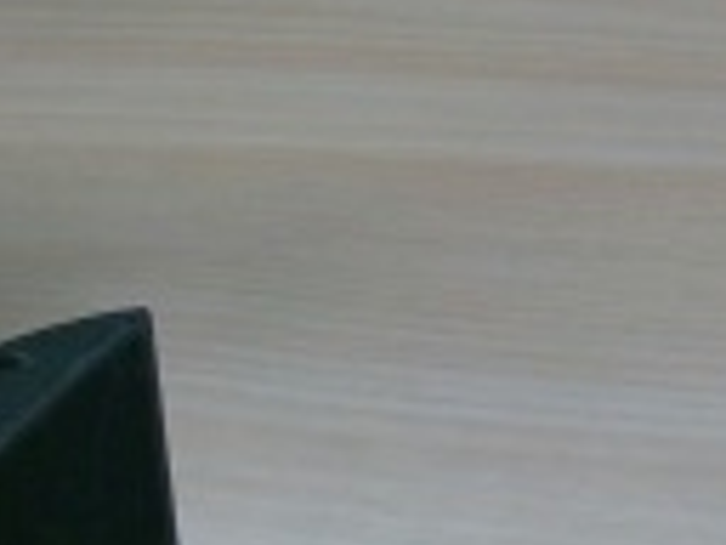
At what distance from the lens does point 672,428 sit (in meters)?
0.20

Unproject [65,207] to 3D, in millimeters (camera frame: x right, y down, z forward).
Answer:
(-59, -14, 276)

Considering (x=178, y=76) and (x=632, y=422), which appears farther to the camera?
(x=178, y=76)

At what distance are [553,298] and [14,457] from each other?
0.16 metres

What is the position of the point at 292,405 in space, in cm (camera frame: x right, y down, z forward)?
(-1.1, 2.3, 22.3)

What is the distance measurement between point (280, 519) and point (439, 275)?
57 millimetres

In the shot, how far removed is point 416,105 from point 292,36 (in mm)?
44

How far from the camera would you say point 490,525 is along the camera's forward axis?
194 mm

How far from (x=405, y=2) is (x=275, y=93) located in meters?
0.04

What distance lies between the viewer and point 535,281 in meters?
0.23

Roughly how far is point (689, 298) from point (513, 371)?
0.115 ft

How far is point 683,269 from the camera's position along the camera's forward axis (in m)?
0.22

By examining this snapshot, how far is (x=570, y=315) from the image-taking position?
0.729 ft

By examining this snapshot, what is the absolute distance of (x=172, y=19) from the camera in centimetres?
32.3

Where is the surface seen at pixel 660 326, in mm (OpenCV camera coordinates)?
(53, 10, 215)

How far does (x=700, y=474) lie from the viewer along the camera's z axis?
0.19 meters

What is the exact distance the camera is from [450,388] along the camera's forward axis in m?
0.22

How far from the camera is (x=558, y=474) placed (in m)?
0.20

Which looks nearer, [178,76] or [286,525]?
[286,525]

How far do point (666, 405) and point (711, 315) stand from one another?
2.2cm
